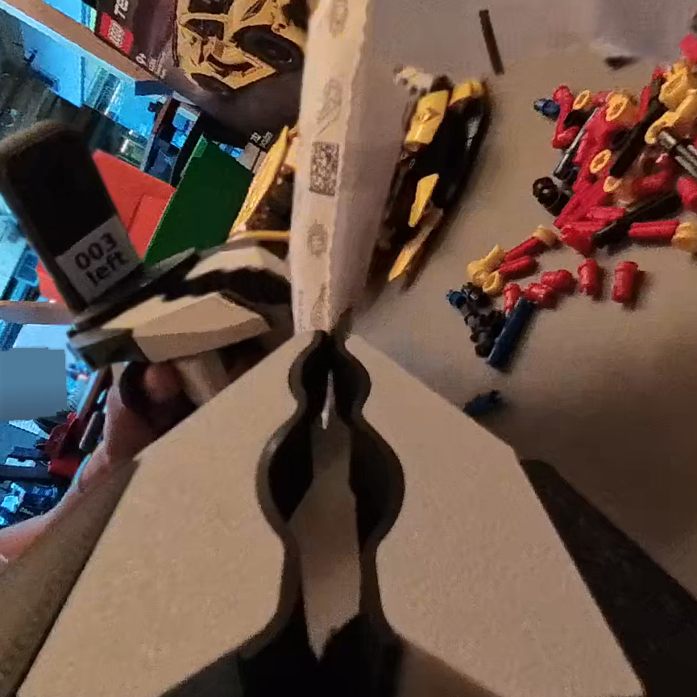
(1) Who is nearer to the camera, the surface at (191, 85) or the surface at (532, 18)?
Options: the surface at (191, 85) | the surface at (532, 18)
Solution: the surface at (532, 18)
(2) Who is nearer to the camera, the surface at (517, 441) or the surface at (432, 540)?
Options: the surface at (517, 441) | the surface at (432, 540)
Solution: the surface at (432, 540)
(3) Who is nearer to the camera, the surface at (149, 9) or the surface at (338, 692)?
Options: the surface at (338, 692) | the surface at (149, 9)
Solution: the surface at (338, 692)
(4) Please report the distance between the lens and the surface at (566, 224).
Options: 443 millimeters | 205 millimeters
Solution: 205 millimeters
(5) Between the surface at (432, 540) and the surface at (517, 441), how far is it?
Options: 108 millimeters | 227 millimeters
Solution: 108 millimeters
(6) Give an estimate of the distance between the surface at (149, 9) and the surface at (338, 692).
Options: 752 millimeters | 1112 millimeters
Solution: 752 millimeters
